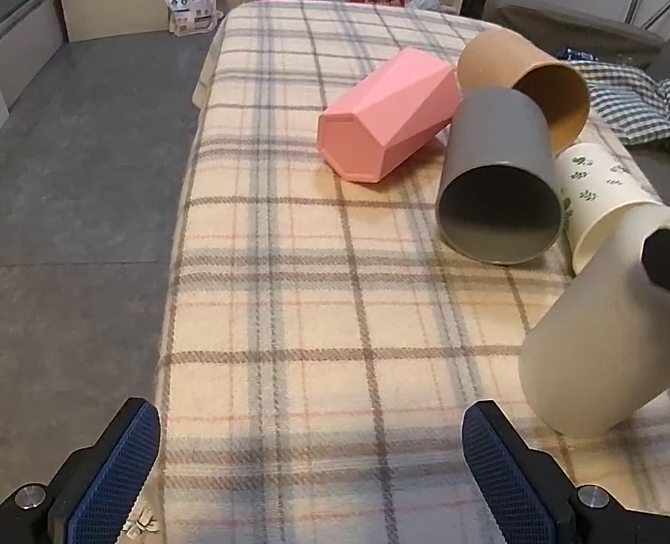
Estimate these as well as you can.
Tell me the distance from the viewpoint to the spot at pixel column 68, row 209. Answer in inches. About 36.0 in.
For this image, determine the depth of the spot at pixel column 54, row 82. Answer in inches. About 50.5 in.
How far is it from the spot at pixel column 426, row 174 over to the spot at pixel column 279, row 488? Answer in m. About 0.217 m.
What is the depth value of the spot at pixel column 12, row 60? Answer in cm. About 113.4 cm.
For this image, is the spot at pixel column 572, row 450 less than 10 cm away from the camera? No.
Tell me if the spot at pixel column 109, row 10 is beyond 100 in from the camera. No.
